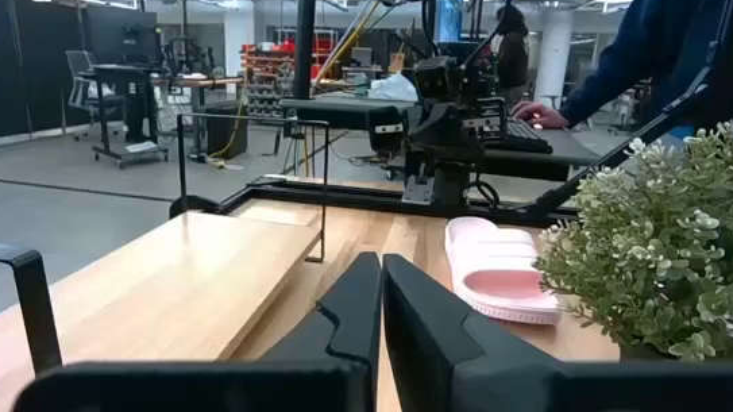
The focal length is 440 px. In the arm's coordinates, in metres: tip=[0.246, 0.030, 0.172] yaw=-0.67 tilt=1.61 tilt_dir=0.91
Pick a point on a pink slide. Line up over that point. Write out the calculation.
Pink slide: at (492, 253)
Where the gripper would land: below the picture
Gap right in the picture ≈ 0.159 m
Gap up in the picture ≈ 0.345 m
Picture right, in the arm's axes = (cos(yaw), sin(yaw)) = (cos(-0.67), sin(-0.67)) = (0.784, -0.621)
Picture up, in the arm's axes = (-sin(yaw), cos(yaw)) = (0.621, 0.784)
Move = gap right * picture right + gap up * picture up = 0.159 * (0.784, -0.621) + 0.345 * (0.621, 0.784) = (0.339, 0.172) m
Target = tip + move = (0.246, 0.030) + (0.339, 0.172) = (0.585, 0.202) m
Length of the move = sqrt(0.339^2 + 0.172^2) = 0.380 m
Lined up before the move (within 0.02 m)? 0.380 >= 0.02, so no
